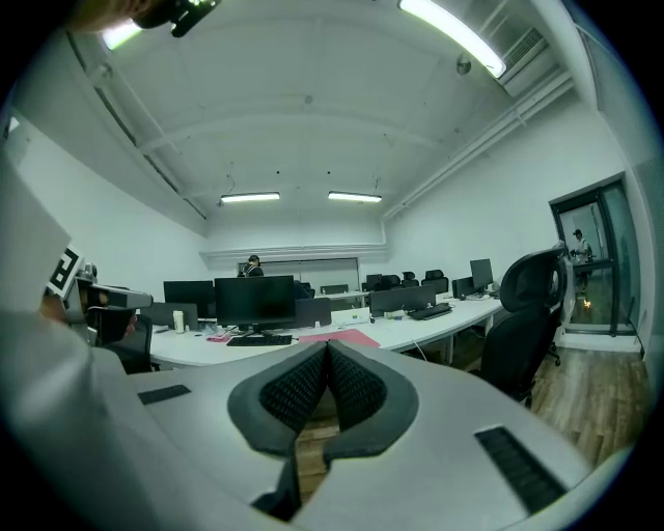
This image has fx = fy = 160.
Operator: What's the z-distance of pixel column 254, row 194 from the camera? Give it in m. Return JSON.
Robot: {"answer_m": 2.667}
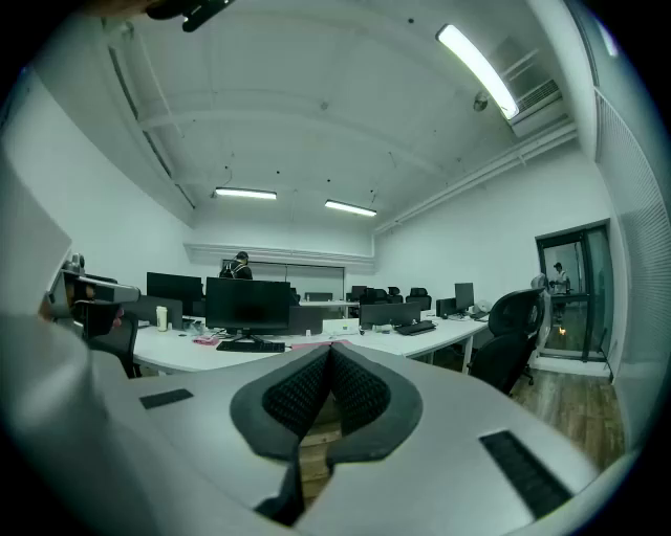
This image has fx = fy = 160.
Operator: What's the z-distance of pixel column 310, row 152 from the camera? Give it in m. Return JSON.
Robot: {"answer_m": 2.412}
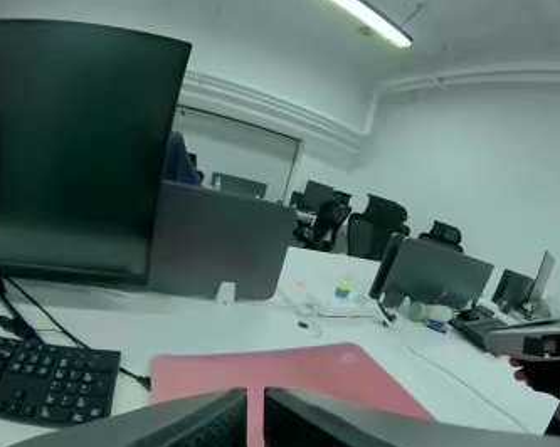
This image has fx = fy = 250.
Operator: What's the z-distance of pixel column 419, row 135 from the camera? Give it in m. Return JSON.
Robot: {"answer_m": 3.081}
